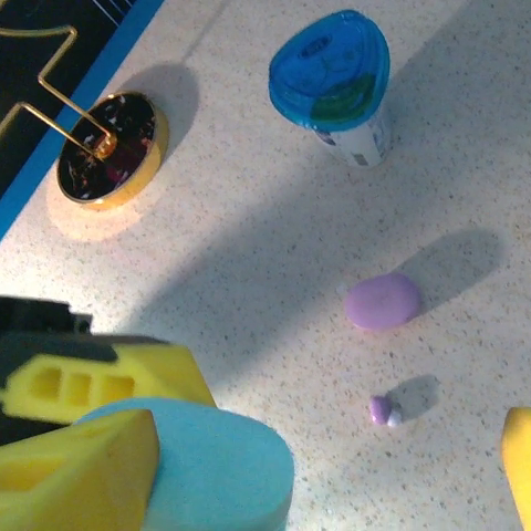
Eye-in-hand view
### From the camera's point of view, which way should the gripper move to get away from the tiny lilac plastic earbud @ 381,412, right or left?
left

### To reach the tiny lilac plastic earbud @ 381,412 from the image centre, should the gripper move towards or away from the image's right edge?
towards

